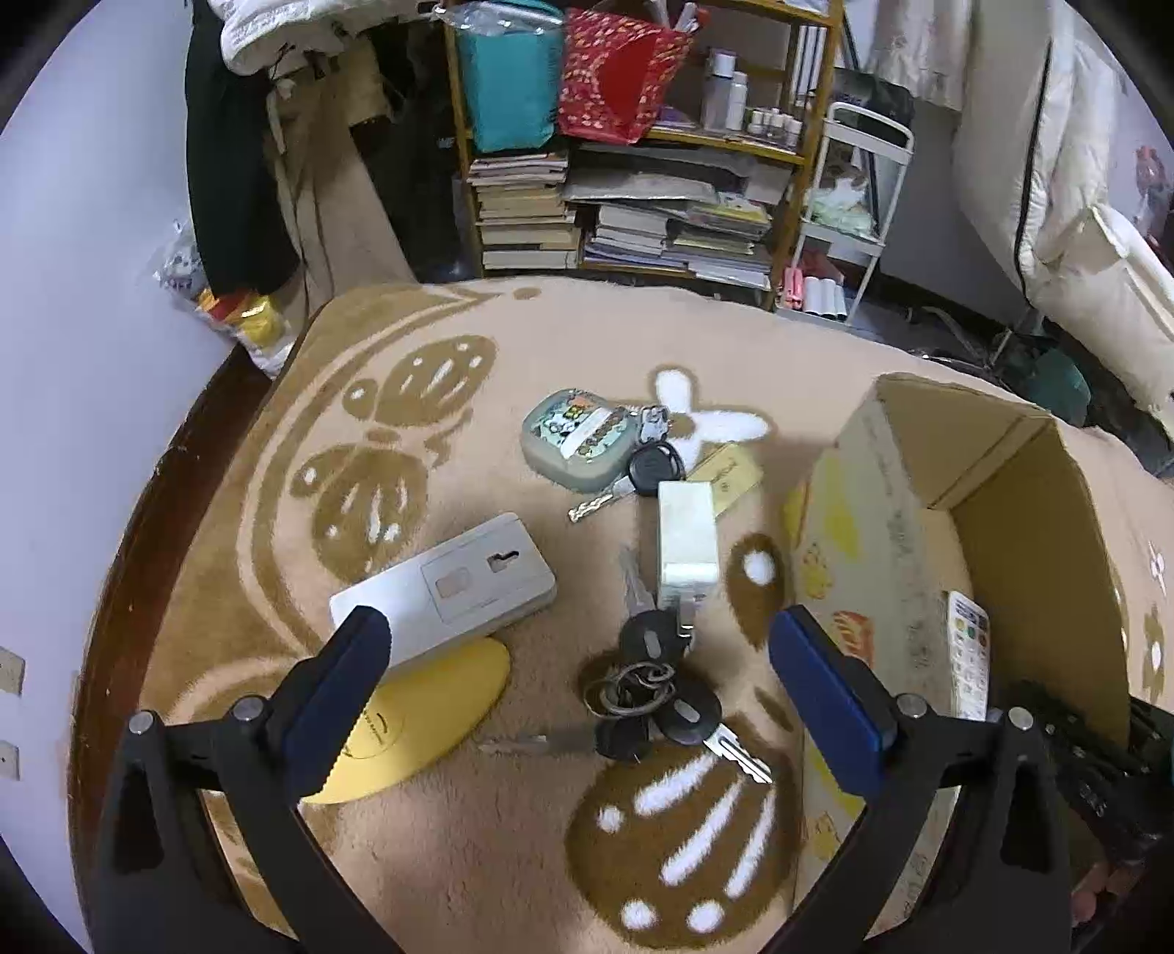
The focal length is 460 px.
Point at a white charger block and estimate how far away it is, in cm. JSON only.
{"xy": [690, 571], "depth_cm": 17.8}
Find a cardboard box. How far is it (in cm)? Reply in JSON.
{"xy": [943, 488], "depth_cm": 21.2}
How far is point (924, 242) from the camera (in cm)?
91.4
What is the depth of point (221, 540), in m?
0.244
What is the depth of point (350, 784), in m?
0.157
